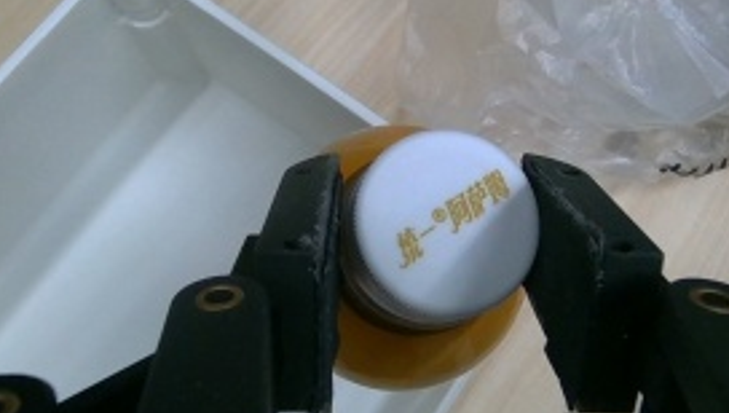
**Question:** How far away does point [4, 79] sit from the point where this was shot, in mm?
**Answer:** Roughly 209 millimeters.

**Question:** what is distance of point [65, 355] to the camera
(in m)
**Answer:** Roughly 0.271 meters.

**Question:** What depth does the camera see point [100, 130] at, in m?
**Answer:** Roughly 0.276 meters.

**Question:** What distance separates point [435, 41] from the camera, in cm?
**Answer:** Roughly 25.7 centimeters.

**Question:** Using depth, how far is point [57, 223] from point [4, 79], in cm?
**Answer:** Roughly 8.8 centimeters.

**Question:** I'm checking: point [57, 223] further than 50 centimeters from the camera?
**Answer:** No.

